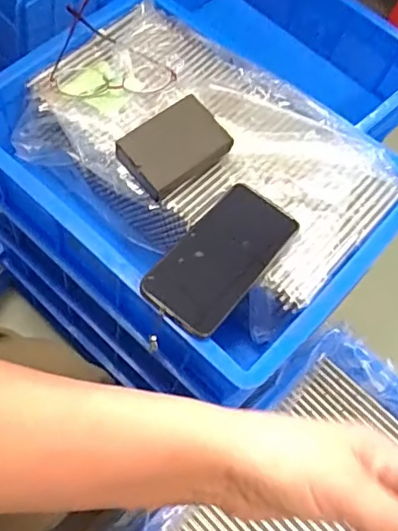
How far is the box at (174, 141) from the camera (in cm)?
53.9
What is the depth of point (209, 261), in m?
0.480
